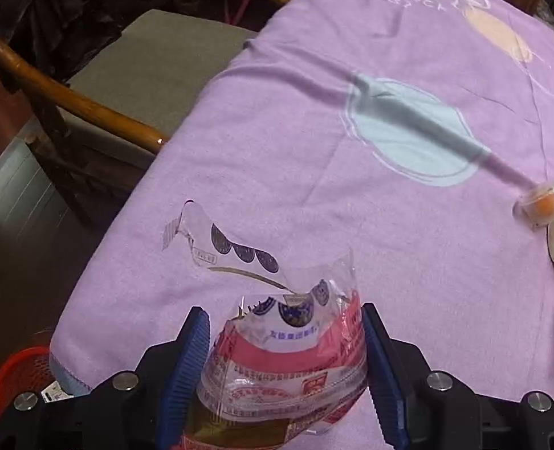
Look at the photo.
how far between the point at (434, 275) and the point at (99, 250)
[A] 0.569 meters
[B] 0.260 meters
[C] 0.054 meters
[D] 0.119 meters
[B]
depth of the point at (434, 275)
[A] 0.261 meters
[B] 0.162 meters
[A]
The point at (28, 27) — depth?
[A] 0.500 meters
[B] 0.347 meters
[A]
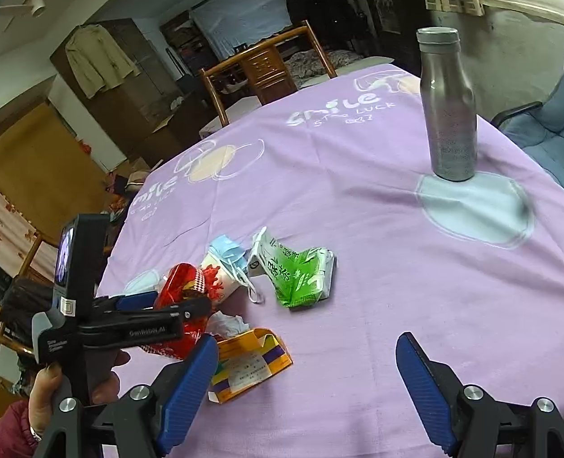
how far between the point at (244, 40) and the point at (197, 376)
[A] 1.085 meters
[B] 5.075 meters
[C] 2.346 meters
[B]
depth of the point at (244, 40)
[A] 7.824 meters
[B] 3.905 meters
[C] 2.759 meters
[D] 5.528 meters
[B]
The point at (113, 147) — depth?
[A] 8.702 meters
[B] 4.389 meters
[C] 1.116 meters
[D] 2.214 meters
[D]
